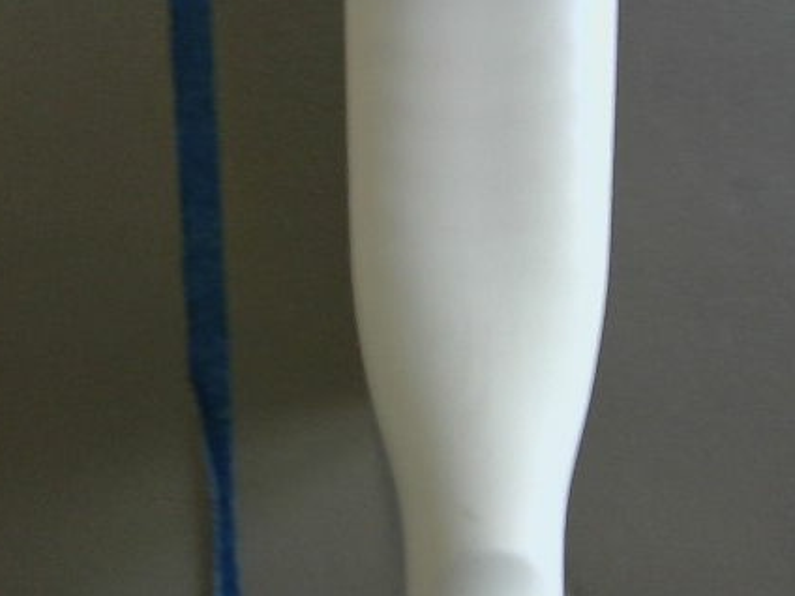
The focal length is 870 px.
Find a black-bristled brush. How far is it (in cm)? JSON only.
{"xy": [477, 149], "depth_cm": 9.8}
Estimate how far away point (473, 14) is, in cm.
9.6
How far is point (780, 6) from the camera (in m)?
0.176
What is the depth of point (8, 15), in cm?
20.1
